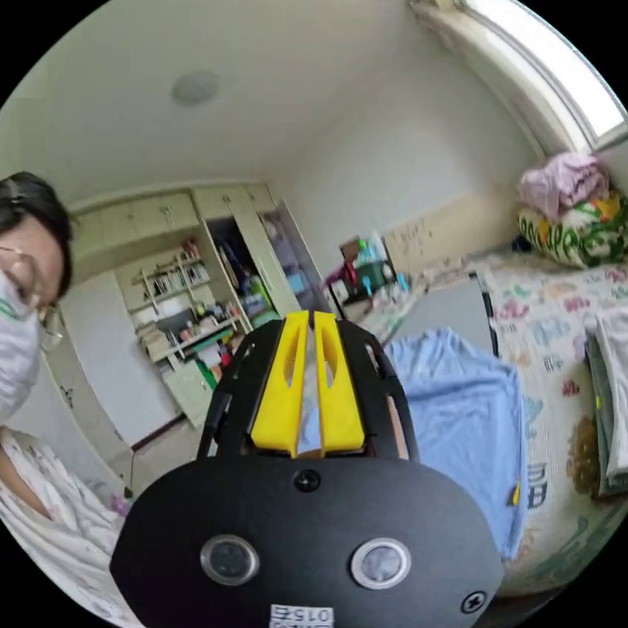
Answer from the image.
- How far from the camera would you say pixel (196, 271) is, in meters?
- 3.33 meters
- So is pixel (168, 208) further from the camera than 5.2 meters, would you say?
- no
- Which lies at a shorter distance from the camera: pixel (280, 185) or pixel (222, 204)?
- pixel (222, 204)
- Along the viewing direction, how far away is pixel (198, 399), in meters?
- 2.57 meters
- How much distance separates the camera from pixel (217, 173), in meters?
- 3.10 meters
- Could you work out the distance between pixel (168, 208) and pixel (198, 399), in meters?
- 3.01 meters
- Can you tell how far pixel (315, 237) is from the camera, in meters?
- 3.73 meters
